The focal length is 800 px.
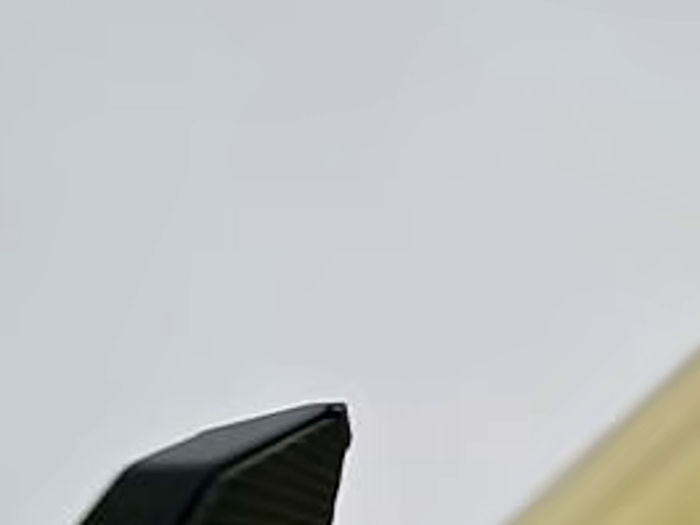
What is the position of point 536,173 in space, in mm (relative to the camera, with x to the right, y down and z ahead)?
(152, -74, 656)

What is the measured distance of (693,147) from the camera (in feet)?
2.05

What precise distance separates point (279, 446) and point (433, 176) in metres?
0.60

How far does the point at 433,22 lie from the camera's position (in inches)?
25.48

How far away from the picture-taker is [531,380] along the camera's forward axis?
69.3 cm

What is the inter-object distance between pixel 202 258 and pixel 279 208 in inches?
3.17

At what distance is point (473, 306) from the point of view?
2.266 ft

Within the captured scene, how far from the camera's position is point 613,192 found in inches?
25.42

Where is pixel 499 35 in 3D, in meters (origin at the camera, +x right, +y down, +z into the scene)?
(0.117, -0.177, 0.639)

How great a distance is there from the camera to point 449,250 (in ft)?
2.25

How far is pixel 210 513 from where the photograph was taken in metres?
0.07

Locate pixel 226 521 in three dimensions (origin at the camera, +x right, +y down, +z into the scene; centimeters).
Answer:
(-1.1, 2.3, 7.3)

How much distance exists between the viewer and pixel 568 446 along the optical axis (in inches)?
27.48

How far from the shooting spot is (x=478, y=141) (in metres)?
0.66
